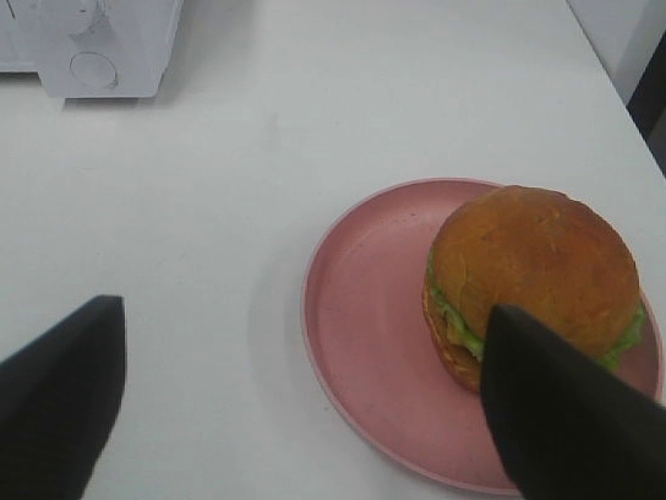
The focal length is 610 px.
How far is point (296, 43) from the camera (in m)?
0.596
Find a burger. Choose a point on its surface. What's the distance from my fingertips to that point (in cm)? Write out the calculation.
Where the fingertips would meet: at (337, 389), depth ≈ 11.6 cm
Burger: at (530, 275), depth ≈ 28.5 cm
Forward = object depth - fingertip depth = 28.5 - 11.6 = 16.9 cm
Right of the fingertips ≈ 9.6 cm
Down from the fingertips ≈ 0.4 cm
Total distance = sqrt(forward^2 + right^2 + down^2) = sqrt(16.9^2 + 9.6^2 + 0.4^2) = 19.4 cm
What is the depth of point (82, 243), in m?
0.449
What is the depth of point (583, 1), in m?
0.625
